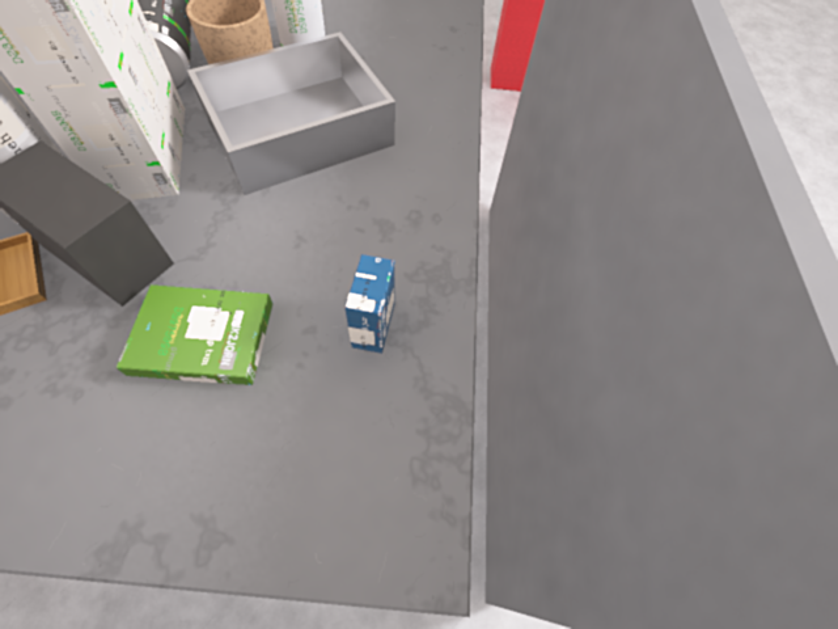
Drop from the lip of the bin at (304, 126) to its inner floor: 46 mm
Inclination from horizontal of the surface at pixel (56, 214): 0 degrees
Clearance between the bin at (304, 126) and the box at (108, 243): 92 mm
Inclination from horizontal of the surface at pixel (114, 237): 90 degrees
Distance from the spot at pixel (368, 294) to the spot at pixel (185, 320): 148 mm
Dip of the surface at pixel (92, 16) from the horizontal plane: 90 degrees
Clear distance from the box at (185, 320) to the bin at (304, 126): 115 mm
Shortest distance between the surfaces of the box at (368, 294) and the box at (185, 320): 69 mm
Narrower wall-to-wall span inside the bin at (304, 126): 114 mm
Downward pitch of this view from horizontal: 60 degrees
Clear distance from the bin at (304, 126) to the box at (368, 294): 156 mm
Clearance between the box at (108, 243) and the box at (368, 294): 167 mm
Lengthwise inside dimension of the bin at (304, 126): 149 mm
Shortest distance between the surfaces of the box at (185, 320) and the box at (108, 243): 14 mm
